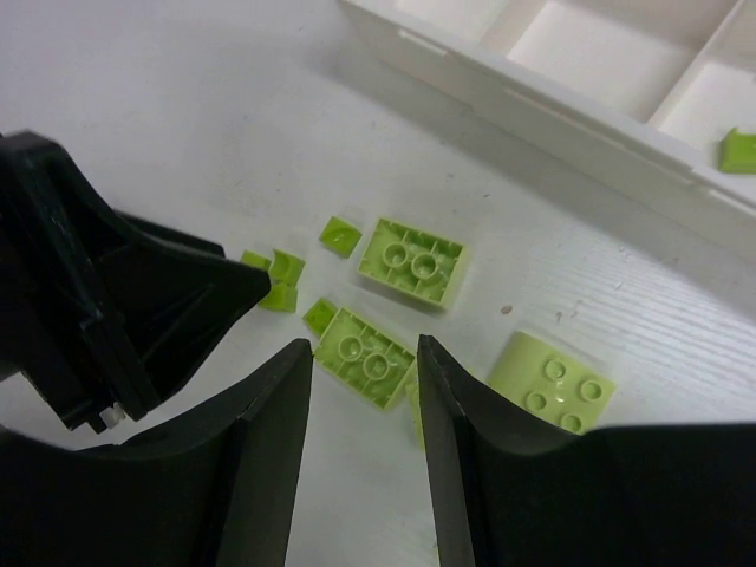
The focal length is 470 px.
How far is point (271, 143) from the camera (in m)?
0.29
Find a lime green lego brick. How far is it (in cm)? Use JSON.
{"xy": [421, 265], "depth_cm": 23.2}
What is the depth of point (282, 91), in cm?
29.7
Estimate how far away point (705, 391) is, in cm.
20.1
